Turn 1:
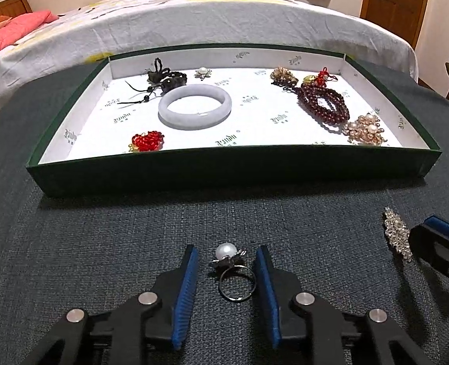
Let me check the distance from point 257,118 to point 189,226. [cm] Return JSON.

{"answer_cm": 12.2}

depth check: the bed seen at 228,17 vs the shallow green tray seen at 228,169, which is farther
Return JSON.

{"answer": "bed"}

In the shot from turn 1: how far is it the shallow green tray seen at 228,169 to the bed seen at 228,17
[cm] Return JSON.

{"answer_cm": 44.5}

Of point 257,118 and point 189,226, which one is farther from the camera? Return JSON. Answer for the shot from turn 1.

{"answer": "point 257,118"}

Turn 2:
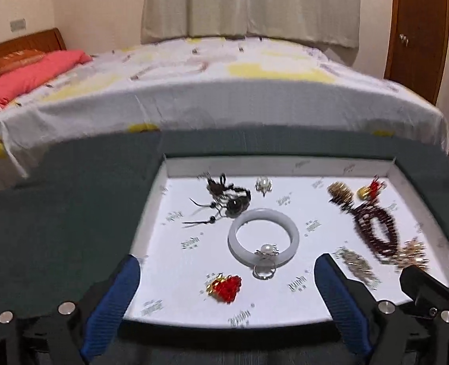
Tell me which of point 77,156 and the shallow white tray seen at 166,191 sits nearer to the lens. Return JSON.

{"answer": "shallow white tray seen at 166,191"}

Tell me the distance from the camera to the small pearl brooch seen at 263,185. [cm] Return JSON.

{"answer_cm": 29.4}

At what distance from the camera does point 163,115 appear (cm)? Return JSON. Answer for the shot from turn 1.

{"answer_cm": 20.5}

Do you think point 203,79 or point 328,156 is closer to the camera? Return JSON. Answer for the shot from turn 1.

{"answer": "point 328,156"}

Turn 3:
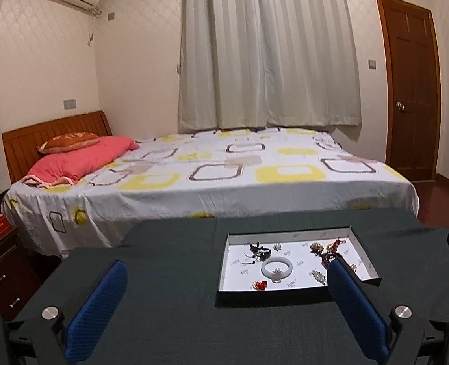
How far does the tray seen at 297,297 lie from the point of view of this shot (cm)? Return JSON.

{"answer_cm": 40.2}

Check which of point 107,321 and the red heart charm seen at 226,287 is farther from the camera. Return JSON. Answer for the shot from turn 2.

{"answer": "red heart charm seen at 226,287"}

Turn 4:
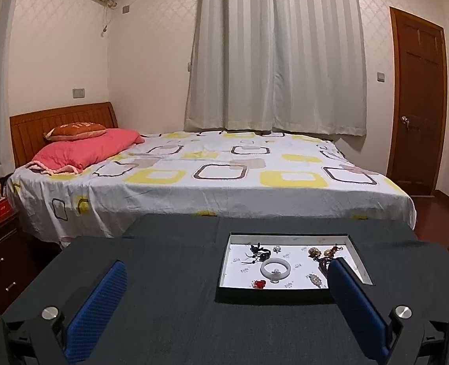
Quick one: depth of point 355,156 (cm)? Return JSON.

{"answer_cm": 212.9}

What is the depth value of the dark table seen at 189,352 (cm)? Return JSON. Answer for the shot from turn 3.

{"answer_cm": 32.1}

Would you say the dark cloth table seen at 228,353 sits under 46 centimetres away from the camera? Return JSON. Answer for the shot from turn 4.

{"answer": true}

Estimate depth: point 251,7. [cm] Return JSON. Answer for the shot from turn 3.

{"answer_cm": 171.4}

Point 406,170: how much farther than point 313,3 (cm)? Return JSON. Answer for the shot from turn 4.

{"answer_cm": 42.0}

